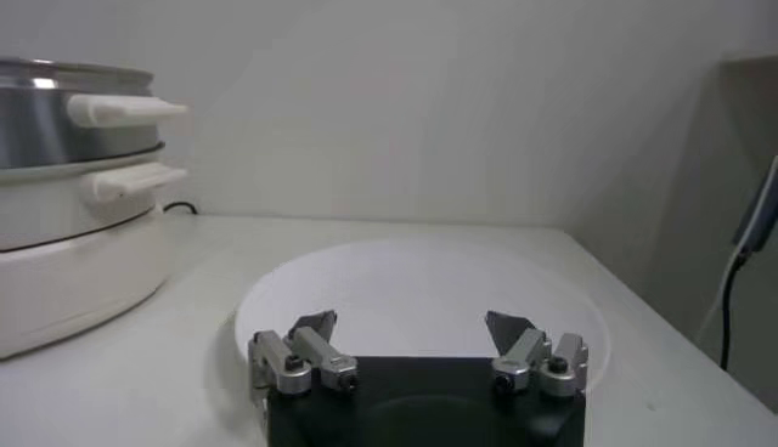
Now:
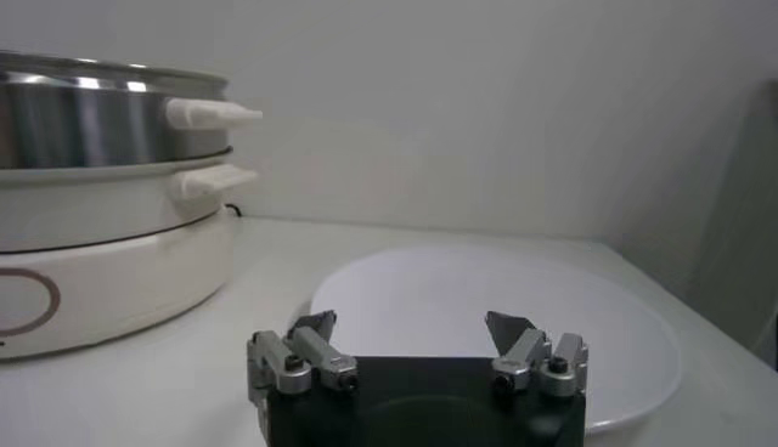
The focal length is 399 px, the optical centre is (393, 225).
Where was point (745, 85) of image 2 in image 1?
[695, 66]
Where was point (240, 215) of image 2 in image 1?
[192, 213]
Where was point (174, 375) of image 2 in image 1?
[88, 387]
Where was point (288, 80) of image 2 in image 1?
[235, 71]
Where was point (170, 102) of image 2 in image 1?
[72, 99]
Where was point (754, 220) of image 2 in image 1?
[707, 201]
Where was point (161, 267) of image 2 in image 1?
[77, 274]
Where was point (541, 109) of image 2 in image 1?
[495, 95]
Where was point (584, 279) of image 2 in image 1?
[528, 268]
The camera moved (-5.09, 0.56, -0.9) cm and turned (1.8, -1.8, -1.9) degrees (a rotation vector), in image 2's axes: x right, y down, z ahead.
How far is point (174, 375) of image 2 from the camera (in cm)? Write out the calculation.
Match in image 1: (88, 387)
Lens distortion: small
With the camera's turn undone = (88, 387) rotated by (-1.8, 1.8, 1.9) degrees = (98, 388)
Shift in x = 98 - 174 = -76 px
Pixels from centre = 98 - 393 = -295 px
Depth = (focal length * move right - pixels from centre * move ahead) / shift = (399 * (-5.09) - (-295) * (-0.9)) / (-76) = (-2030.91 - 265.5) / (-76) = -2296.41 / (-76) = 30.2 cm
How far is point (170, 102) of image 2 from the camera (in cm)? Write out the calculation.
Match in image 1: (72, 99)
Lens distortion: small
With the camera's turn undone = (72, 99) rotated by (-1.8, 1.8, 1.9) degrees = (99, 106)
Shift in x = 99 - 170 = -71 px
Pixels from centre = 99 - 393 = -294 px
Depth = (focal length * move right - pixels from centre * move ahead) / shift = (399 * (-5.09) - (-294) * (-0.9)) / (-71) = (-2030.91 - 264.6) / (-71) = -2295.51 / (-71) = 32.3 cm
